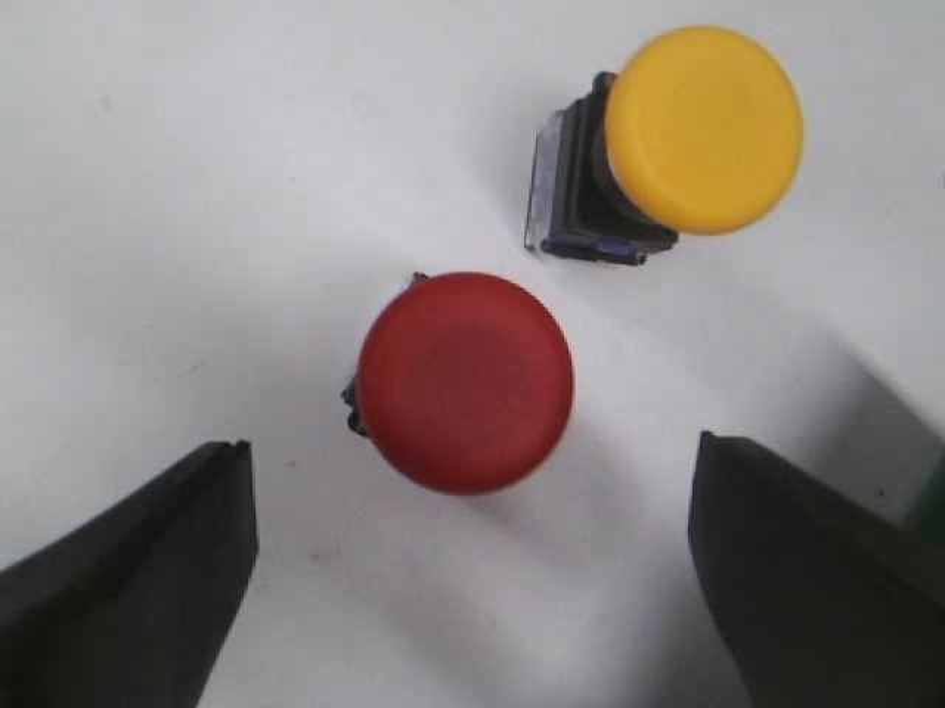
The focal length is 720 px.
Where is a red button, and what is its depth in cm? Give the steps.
Location: (464, 369)
Opposite edges: (465, 273), (465, 493)
Size in the image = 493 - 273 = 220 px
Real size ≈ 3.8 cm
Distance = focal length * real size / size in the image = 720 * 3.8 / 220 = 12.4 cm
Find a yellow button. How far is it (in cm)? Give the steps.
Location: (703, 124)
Opposite edges: (606, 130), (802, 130)
Size in the image = 802 - 606 = 196 px
Real size ≈ 3.7 cm
Distance = focal length * real size / size in the image = 720 * 3.7 / 196 = 13.6 cm
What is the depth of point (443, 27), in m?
0.20
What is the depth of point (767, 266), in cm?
21.8
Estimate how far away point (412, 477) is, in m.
0.12
